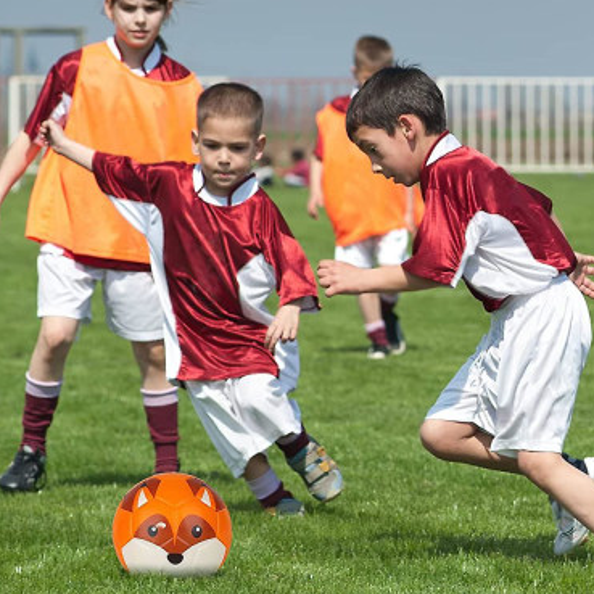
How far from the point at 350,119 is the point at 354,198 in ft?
42.8

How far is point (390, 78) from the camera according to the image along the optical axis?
954cm

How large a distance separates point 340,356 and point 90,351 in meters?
1.78

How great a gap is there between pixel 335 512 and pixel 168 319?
1031mm

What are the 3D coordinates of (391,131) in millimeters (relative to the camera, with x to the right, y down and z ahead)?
(286, -499, 9539)

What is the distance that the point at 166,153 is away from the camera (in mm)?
13219

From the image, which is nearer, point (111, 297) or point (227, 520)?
point (227, 520)

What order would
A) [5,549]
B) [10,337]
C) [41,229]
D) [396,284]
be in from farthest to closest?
[10,337]
[41,229]
[5,549]
[396,284]

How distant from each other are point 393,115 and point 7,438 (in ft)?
22.9

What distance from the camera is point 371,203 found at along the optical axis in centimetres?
2260

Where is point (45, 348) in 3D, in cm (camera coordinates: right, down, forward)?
(-106, 22, 1337)

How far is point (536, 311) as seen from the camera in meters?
9.81

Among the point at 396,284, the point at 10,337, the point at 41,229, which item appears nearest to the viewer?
the point at 396,284

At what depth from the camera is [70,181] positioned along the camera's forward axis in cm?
1316

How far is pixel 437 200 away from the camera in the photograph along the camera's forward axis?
31.1 feet

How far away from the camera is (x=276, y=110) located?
7181cm

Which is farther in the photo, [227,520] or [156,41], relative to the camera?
[156,41]

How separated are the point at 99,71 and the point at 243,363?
6.02ft

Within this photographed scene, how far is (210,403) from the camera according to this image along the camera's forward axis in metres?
12.0

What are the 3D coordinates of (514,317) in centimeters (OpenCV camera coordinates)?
(68, 7, 988)

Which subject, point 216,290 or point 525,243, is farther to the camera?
point 216,290

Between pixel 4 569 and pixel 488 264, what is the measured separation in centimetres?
199

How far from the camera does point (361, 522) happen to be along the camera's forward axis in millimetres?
11970
